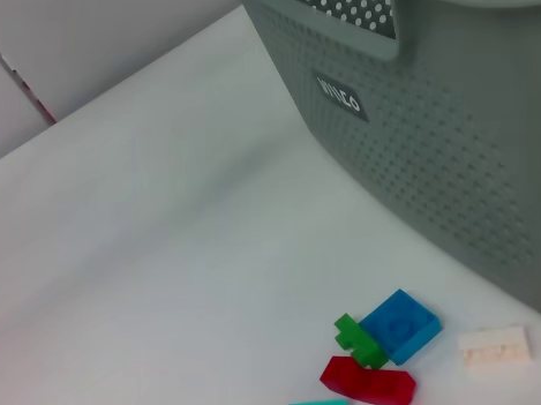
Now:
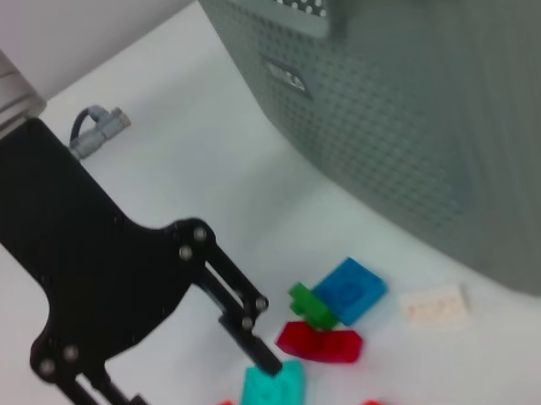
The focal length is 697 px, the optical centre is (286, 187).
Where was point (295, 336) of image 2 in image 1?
[342, 372]
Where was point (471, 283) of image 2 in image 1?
[535, 326]
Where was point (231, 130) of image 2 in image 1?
[274, 145]
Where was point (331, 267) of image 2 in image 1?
[380, 298]
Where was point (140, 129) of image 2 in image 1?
[180, 140]
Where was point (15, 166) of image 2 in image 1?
moved
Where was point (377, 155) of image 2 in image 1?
[438, 184]
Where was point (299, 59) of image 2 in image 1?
[356, 79]
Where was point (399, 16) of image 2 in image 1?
[481, 43]
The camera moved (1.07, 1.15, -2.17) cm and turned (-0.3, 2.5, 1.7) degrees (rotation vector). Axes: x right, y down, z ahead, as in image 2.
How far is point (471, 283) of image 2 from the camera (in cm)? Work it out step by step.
Same point in image 1: (535, 326)
Lens distortion: small
Without the rotation = (535, 326) rotated by (0.3, -2.5, -1.7) degrees = (505, 313)
Parallax in x = 505 - 471 = 34 px
Pixels from centre = 505 - 286 = 219 px
Depth = (focal length × move right - pixels from centre × move ahead) / parallax = (697 × 1.07 - 219 × (-2.17)) / 34 = (745.79 - (-475.23)) / 34 = 1221.02 / 34 = 35.9 cm
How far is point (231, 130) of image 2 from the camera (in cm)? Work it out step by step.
Same point in image 1: (274, 145)
Lens distortion: small
Without the rotation = (274, 145) rotated by (0.3, -2.5, -1.7) degrees = (242, 142)
Parallax in y = 142 - 130 = 12 px
Pixels from centre = 142 - 187 = -45 px
Depth = (focal length × move down - pixels from centre × move ahead) / parallax = (697 × 1.15 - (-45) × (-2.17)) / 12 = (801.55 - 97.65) / 12 = 703.9 / 12 = 58.7 cm
